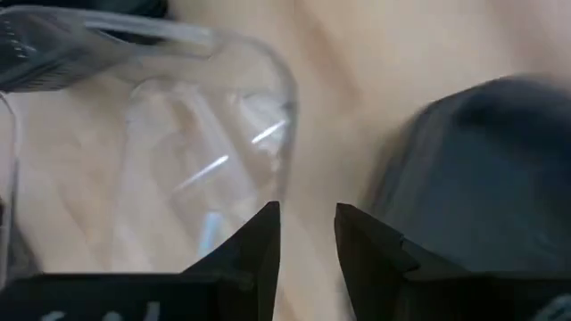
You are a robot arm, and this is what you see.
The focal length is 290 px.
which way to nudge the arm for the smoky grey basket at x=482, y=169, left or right The answer is right.
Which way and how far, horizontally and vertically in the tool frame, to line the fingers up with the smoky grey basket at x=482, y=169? Go 13.7 cm right and 2.4 cm down.
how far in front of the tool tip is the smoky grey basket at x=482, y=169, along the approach Still 10.2 cm.
